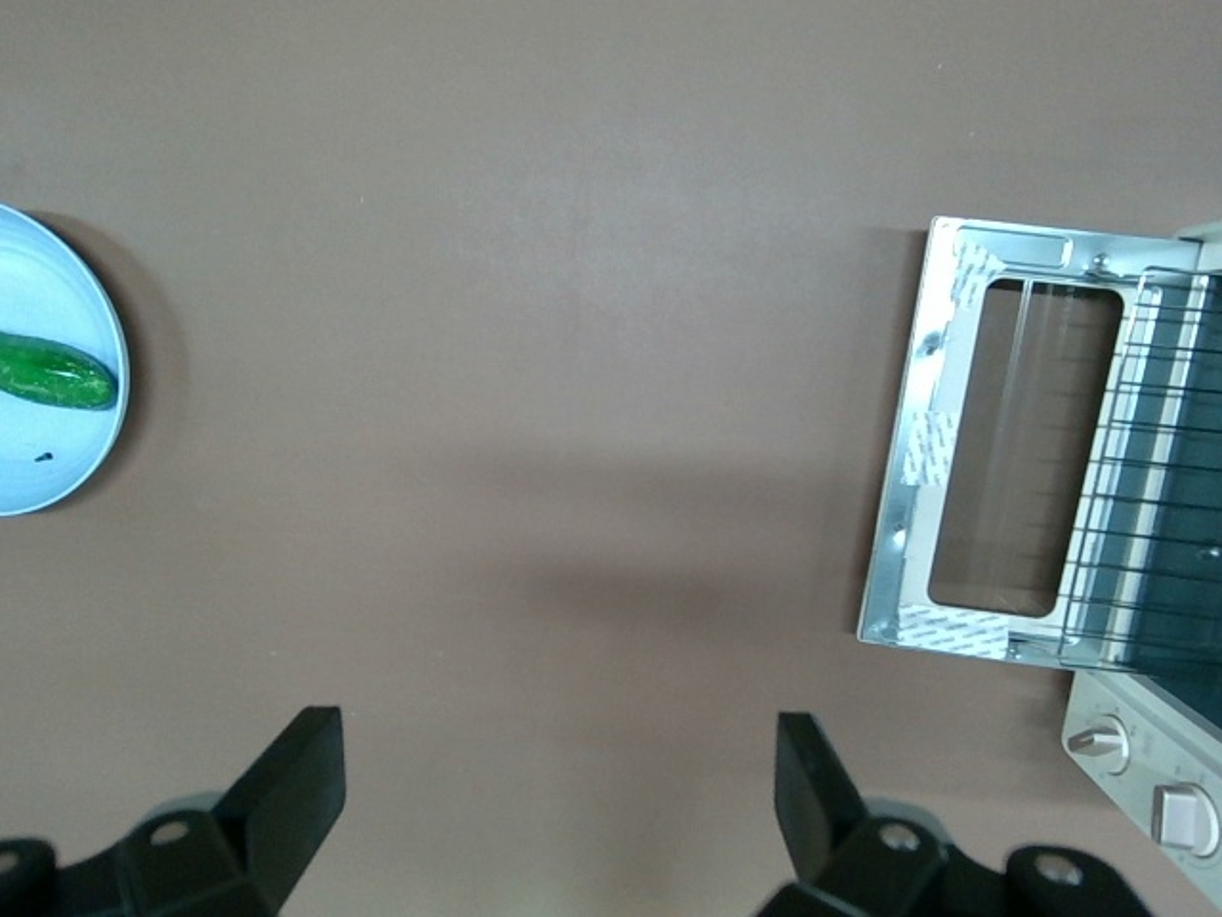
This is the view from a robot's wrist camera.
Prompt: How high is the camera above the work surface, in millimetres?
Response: 530

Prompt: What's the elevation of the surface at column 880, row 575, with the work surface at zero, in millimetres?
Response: 36

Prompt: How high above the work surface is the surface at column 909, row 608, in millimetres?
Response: 38

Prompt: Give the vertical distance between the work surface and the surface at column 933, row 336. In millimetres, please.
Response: 35

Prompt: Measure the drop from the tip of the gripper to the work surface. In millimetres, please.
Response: 386

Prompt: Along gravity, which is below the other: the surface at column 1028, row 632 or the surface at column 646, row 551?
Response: surface at column 646, row 551

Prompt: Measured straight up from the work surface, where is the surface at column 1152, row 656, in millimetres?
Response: 45

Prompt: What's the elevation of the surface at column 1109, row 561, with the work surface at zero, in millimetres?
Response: 43

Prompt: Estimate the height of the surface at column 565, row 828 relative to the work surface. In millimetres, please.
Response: 0

